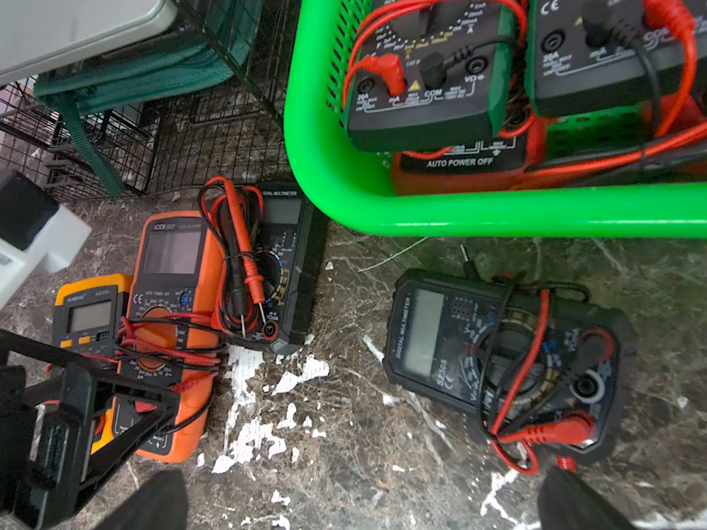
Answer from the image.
After the wrist spins the camera half a turn around its viewing axis, where would the orange multimeter at pixel column 180, row 259 be relative to the black multimeter at pixel column 445, row 322: left or right?
A) left B) right

B

Which way does the orange multimeter at pixel column 180, row 259 slide in the picture if it's pulled toward the black multimeter at pixel column 445, row 322, right or left?
A) right B) left

A

